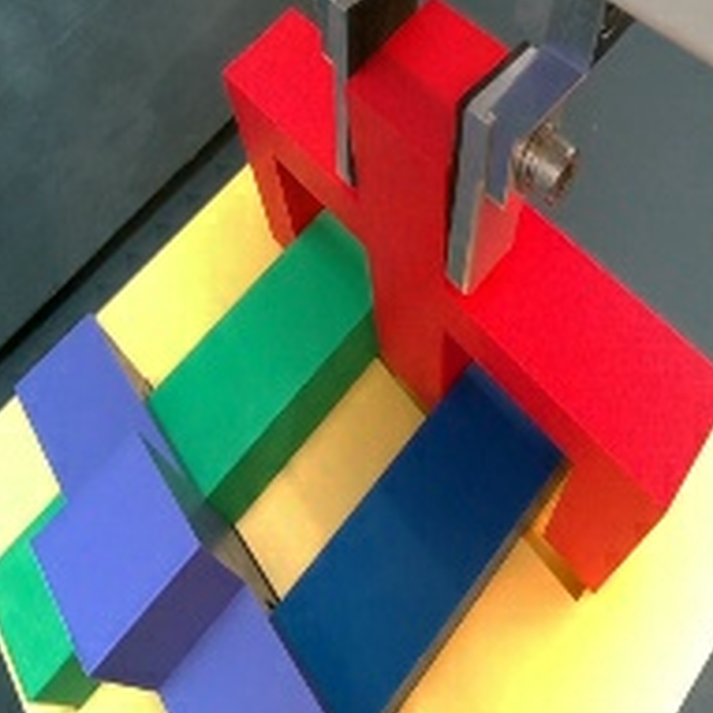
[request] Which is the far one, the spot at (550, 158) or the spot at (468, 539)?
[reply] the spot at (468, 539)
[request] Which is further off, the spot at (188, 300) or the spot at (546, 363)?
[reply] the spot at (188, 300)
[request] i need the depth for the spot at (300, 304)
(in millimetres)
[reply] 208mm
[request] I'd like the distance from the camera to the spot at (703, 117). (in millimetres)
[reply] 308mm
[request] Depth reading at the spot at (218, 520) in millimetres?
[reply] 192mm
